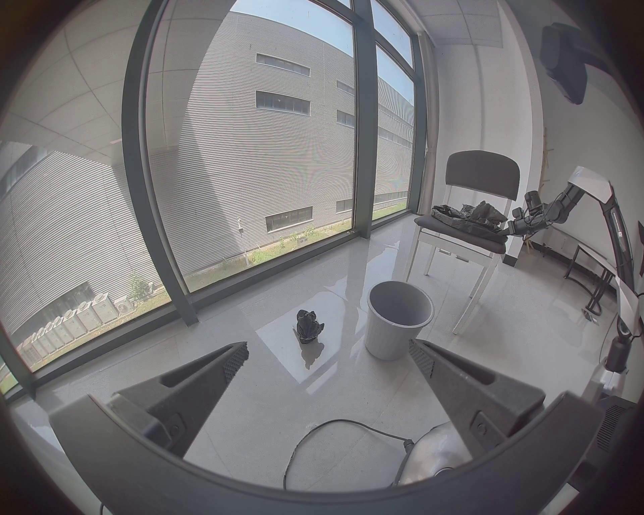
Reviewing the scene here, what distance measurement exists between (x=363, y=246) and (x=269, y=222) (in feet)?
2.450

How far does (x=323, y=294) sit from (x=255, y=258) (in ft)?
1.527

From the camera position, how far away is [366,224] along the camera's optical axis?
1.445m

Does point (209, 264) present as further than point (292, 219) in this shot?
No

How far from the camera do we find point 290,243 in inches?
45.18

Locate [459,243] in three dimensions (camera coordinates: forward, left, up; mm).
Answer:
(551, -515, 55)

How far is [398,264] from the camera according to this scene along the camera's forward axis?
1124mm

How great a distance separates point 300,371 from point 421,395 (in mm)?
413

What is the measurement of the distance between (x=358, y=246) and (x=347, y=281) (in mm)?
458

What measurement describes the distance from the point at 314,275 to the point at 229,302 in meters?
0.503

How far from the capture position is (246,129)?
68.7 cm

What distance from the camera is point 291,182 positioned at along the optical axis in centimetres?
98.4

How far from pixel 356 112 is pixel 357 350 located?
1.538 meters

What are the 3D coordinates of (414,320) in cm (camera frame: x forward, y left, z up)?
(57.8, -33.8, -23.1)

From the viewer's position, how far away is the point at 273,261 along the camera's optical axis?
3.539 ft

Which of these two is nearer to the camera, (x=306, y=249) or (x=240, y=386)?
(x=240, y=386)

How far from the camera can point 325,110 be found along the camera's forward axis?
3.029 ft

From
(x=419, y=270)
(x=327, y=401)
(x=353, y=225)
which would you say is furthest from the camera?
(x=353, y=225)

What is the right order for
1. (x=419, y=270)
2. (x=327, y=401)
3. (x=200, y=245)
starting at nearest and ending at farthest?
(x=327, y=401), (x=200, y=245), (x=419, y=270)

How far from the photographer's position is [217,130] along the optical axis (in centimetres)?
60.4

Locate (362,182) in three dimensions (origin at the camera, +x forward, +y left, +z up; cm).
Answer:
(130.7, -31.7, 60.7)

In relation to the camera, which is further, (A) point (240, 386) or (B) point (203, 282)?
(B) point (203, 282)

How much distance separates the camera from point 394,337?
47.8cm
